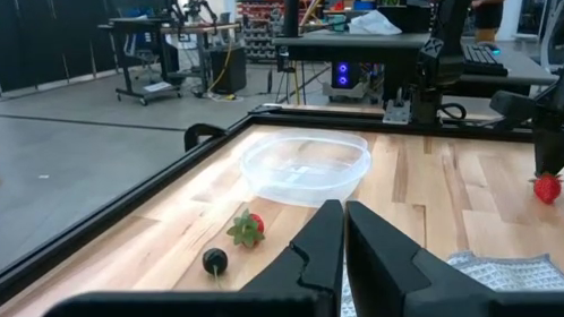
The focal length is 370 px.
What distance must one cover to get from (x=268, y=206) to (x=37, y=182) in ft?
7.719

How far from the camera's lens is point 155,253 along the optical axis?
401 mm

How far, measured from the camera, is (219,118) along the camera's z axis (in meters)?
3.366

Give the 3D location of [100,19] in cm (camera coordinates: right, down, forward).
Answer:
(-223.9, -172.0, 466.0)

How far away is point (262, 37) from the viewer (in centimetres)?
449.4

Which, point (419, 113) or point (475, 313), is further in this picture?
point (419, 113)

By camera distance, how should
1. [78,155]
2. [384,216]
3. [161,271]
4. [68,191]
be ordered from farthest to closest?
[78,155]
[68,191]
[384,216]
[161,271]

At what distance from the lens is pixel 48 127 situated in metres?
3.296

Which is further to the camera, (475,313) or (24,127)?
(24,127)

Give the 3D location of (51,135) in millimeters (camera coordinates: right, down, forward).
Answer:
(-1864, -190, 3107)

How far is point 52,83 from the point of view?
4421 mm

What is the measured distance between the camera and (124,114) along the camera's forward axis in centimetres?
357.6

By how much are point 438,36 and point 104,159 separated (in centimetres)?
250.0

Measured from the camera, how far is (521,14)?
3951 mm

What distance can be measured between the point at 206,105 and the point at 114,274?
346.4 cm

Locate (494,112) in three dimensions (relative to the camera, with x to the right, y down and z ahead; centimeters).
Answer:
(45.2, -9.7, 74.2)

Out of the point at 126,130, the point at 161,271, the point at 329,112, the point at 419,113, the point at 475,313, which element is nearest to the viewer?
the point at 475,313

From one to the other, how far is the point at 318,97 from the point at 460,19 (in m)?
2.769

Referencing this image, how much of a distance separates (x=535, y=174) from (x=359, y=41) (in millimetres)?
622

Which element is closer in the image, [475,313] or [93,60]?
[475,313]

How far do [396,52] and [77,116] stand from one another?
346.8 centimetres

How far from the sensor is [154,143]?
9.356 ft

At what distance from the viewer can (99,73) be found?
4.835 meters
